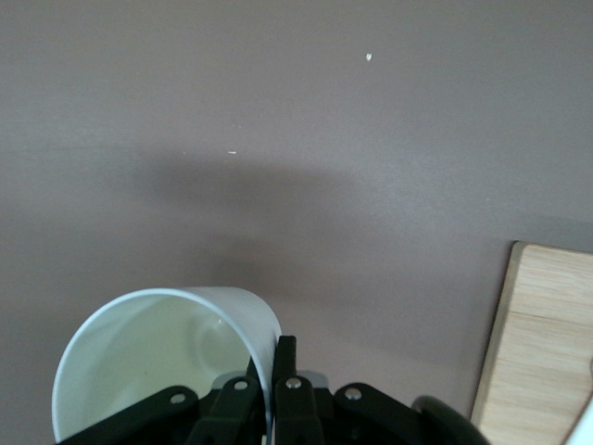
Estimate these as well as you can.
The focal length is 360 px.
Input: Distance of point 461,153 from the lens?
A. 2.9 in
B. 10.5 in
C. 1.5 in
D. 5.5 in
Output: B
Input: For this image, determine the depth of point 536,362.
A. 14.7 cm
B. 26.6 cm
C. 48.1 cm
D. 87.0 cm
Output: B
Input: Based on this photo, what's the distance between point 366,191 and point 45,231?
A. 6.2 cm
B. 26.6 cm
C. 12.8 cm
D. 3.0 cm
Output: B
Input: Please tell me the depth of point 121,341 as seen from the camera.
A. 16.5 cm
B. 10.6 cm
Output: A
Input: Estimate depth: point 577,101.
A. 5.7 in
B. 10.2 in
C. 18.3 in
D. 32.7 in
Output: B
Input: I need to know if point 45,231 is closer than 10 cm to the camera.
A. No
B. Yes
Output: A
